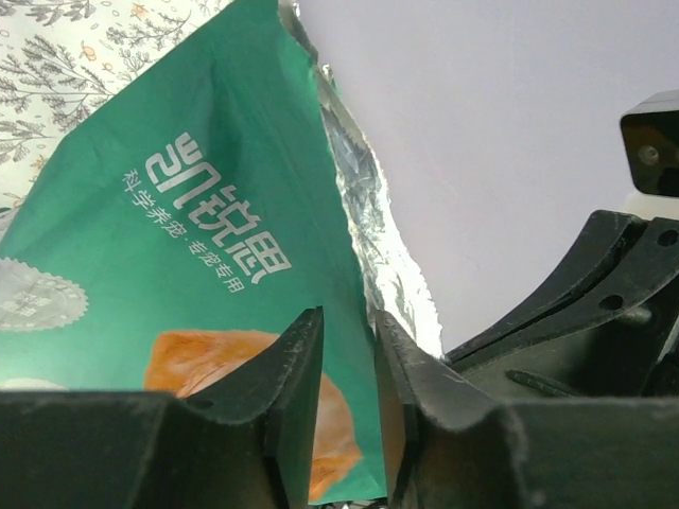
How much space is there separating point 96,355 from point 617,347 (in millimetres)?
218

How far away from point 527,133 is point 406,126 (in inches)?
7.15

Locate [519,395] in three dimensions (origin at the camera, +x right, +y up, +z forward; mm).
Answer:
(68, -53, 168)

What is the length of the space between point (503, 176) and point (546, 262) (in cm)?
14.9

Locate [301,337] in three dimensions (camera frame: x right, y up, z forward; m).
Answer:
(-0.009, -0.020, 0.112)

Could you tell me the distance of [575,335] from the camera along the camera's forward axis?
0.165 metres

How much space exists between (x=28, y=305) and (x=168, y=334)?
0.054m

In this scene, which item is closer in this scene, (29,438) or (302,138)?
(29,438)

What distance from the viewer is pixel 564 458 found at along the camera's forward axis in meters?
0.030

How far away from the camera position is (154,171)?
149mm

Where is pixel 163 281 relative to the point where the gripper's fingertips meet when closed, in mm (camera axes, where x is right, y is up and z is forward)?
(-70, 10, 29)

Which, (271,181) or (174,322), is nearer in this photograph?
(271,181)

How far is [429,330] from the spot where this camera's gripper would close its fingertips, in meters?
0.029

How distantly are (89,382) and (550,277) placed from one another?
212 mm

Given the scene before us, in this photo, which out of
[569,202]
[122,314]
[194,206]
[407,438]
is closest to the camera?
[407,438]

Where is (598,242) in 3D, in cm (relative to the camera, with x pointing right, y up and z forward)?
(10.9, 0.5, 18.8)

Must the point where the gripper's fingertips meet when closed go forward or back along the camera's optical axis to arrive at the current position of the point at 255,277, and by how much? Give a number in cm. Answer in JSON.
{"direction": "forward", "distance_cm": 2.1}

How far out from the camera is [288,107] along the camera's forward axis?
0.122m

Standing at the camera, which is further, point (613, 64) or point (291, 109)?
point (613, 64)

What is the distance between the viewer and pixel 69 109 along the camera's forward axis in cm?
43.0

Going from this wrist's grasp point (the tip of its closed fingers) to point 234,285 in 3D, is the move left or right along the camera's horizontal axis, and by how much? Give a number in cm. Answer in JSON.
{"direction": "left", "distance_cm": 4.2}

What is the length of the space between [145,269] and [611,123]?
601mm

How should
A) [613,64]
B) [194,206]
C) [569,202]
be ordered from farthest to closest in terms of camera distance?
1. [569,202]
2. [613,64]
3. [194,206]

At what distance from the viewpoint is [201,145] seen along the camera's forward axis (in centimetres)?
14.2

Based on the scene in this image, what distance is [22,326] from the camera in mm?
192

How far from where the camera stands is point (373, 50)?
0.689 meters

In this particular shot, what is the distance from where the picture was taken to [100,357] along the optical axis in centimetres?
20.5
